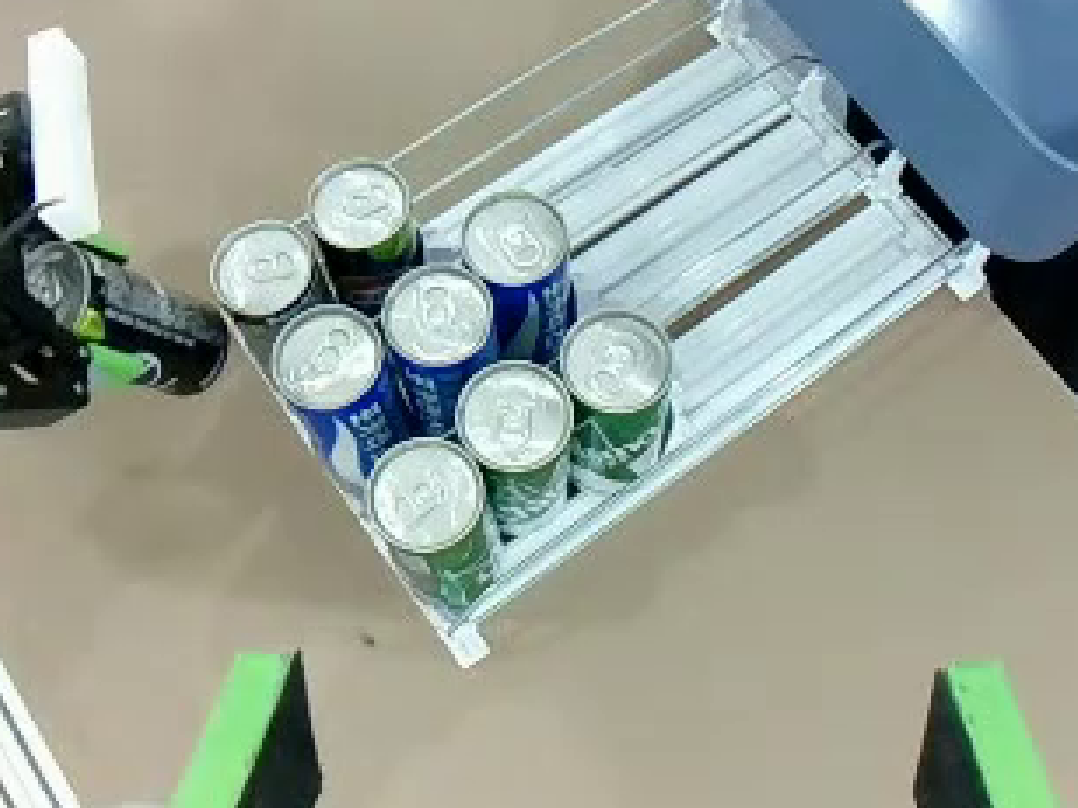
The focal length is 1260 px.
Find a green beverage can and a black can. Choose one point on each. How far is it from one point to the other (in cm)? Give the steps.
Green beverage can: at (516, 414), depth ≈ 55.6 cm
Black can: at (152, 337), depth ≈ 56.6 cm
Gap in the image plane ≈ 17.6 cm
Depth gap = 56.6 - 55.6 = 1.0 cm
Distance = √(gap in the image plane² + depth gap²) = √(17.6² + 1.0²) = 17.6 cm
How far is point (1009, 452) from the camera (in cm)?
69.8
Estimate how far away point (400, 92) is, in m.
0.790
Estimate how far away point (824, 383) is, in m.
0.714
